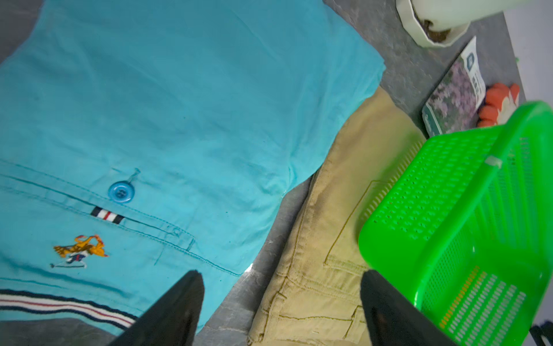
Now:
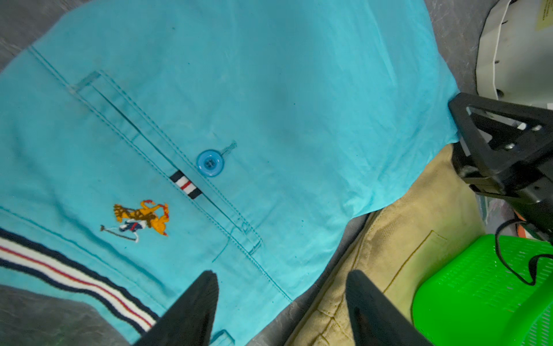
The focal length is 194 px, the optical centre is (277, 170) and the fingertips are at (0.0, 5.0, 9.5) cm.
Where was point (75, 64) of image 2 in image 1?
out of view
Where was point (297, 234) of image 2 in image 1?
[225, 223]
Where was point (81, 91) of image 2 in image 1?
out of view
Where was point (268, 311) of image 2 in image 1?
[220, 288]
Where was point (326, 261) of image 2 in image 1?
[264, 236]
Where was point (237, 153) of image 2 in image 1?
[143, 177]
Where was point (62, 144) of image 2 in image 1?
out of view
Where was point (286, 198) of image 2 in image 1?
[205, 198]
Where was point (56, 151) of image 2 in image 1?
out of view
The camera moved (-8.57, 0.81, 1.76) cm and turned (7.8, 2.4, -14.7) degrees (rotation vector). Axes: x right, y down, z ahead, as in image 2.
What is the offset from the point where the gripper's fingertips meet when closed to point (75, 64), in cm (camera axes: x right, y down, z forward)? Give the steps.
Same point in image 1: out of view, so can't triangulate
Depth by eye ~ 9.1 cm
Right of the camera ~ -9.5 cm
Down from the camera ~ -4.7 cm
Offset = (right, down, depth) - fingertips = (-9.5, -4.7, 9.1) - (0.0, 5.0, 9.5) = (-9.5, -9.7, -0.4) cm
Between the fingers? no
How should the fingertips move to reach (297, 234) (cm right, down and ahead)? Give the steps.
Same point in image 1: (225, 223)
Lens distortion: small
Without the rotation = (225, 223) rotated by (-7.8, -2.4, 14.7) degrees = (198, 236)
Parallax in x = 198 - 297 = -99 px
Pixels from centre = 198 - 277 = -79 px
Depth = (focal length * move right - pixels from centre * move ahead) / parallax = (194 * (-8.57) - (-79) * 1.76) / (-99) = (-1662.58 - (-139.04)) / (-99) = -1523.54 / (-99) = 15.4 cm
Right of the camera ~ 1.6 cm
Down from the camera ~ 4.7 cm
Offset = (right, down, depth) - fingertips = (1.6, 4.7, 15.4) - (0.0, 5.0, 9.5) = (1.6, -0.3, 5.9) cm
Between the fingers? no
